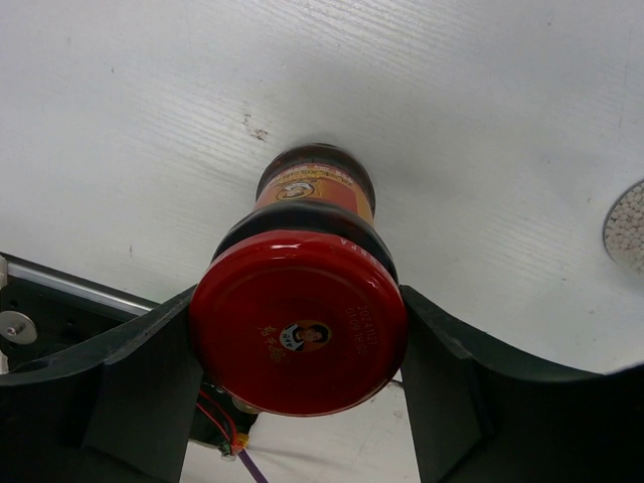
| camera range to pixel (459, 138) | 0.216m |
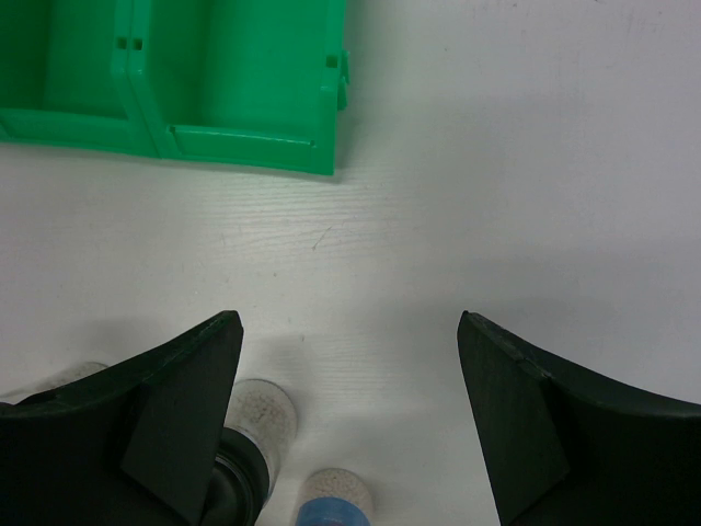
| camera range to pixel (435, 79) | 0.310m |
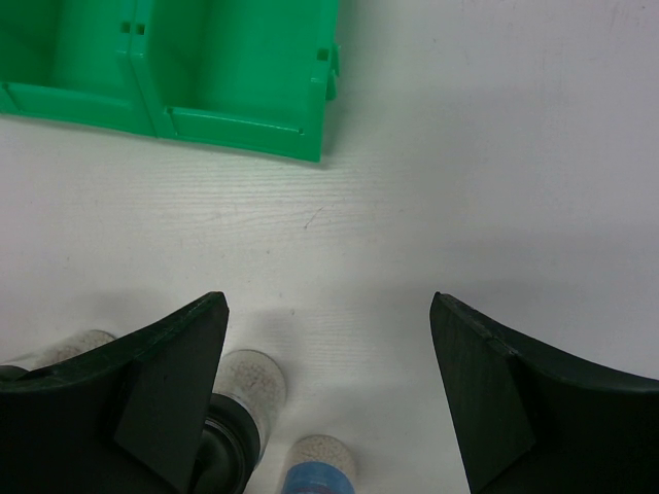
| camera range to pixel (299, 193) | 0.316m |
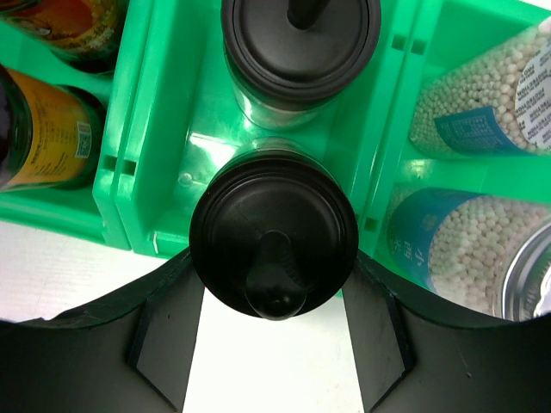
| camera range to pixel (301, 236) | 0.115m |
